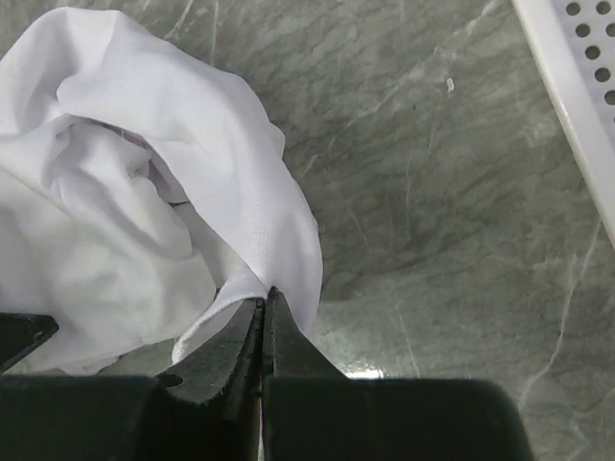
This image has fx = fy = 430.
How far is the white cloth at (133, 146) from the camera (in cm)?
26.4
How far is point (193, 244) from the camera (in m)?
0.279
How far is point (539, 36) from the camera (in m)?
0.142
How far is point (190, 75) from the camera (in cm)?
20.9
